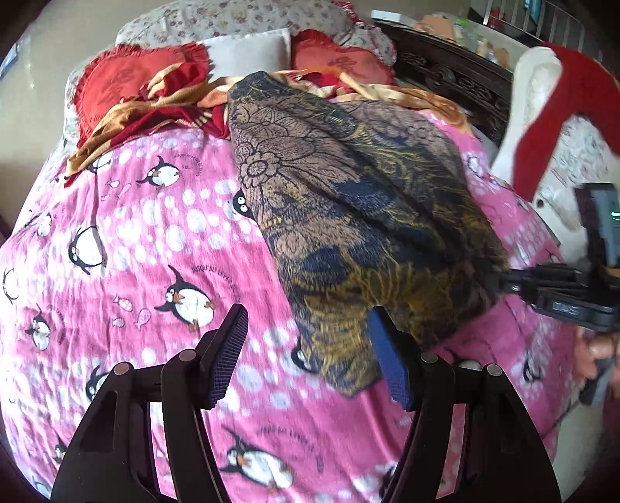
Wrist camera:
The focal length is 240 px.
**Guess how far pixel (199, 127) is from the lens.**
About 9.9in

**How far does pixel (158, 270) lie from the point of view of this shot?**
About 7.0in

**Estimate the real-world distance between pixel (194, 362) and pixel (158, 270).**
About 5.6in

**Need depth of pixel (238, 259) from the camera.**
About 7.6in

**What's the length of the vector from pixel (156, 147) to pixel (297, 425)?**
About 12.2in

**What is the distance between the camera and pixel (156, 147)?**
About 8.7in

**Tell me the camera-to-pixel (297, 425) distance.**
About 5.2in

